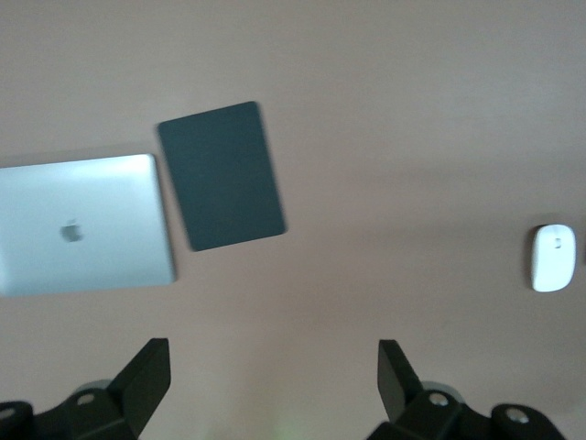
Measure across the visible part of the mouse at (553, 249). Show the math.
True size ≈ 10.9 cm
Edges: (553, 225), (553, 291)
Apparent size = 291 − 225 = 66 px
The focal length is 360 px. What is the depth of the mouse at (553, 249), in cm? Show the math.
Distance from the camera = focal length × true size / apparent size = 360 × 10.9 / 66 = 59.5 cm
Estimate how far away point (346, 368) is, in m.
0.623
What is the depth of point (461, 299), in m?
0.593
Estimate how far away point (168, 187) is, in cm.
55.6
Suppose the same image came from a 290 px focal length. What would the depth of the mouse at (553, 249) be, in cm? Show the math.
Distance from the camera = focal length × true size / apparent size = 290 × 10.9 / 66 = 47.9 cm
